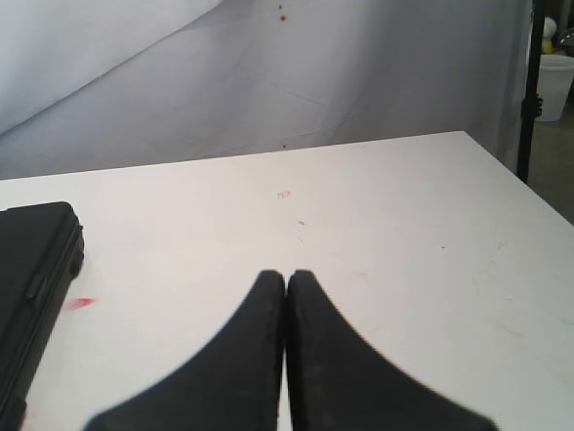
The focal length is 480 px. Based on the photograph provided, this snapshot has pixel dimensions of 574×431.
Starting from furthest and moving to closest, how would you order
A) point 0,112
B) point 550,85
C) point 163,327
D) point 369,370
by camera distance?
point 550,85 > point 0,112 > point 163,327 > point 369,370

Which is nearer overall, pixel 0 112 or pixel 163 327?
pixel 163 327

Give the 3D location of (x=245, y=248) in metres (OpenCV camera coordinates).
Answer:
(-0.044, 0.035, 0.506)

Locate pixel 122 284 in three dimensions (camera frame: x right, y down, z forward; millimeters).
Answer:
(-159, 67, 467)

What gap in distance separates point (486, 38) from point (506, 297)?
730mm

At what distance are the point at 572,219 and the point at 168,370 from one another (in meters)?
2.058

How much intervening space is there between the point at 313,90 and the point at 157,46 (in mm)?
318

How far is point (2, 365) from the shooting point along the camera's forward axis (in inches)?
12.68

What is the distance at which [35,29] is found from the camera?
0.846 meters

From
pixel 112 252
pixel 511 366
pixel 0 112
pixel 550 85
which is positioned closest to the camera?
pixel 511 366

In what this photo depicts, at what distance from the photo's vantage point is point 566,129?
277.6 cm

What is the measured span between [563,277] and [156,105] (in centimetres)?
77.1

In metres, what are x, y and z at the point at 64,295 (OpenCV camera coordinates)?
(-0.204, 0.073, 0.445)

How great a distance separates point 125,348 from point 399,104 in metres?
0.807

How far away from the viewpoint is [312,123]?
1.021 m

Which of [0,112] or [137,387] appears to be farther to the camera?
[0,112]

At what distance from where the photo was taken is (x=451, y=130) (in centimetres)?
107.2

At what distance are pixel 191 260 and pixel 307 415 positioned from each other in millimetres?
443

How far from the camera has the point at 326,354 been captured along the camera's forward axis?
0.256 ft

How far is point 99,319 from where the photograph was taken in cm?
42.7

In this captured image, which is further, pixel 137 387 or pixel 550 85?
pixel 550 85

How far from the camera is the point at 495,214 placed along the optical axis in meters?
0.534

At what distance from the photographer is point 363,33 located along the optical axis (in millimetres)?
941
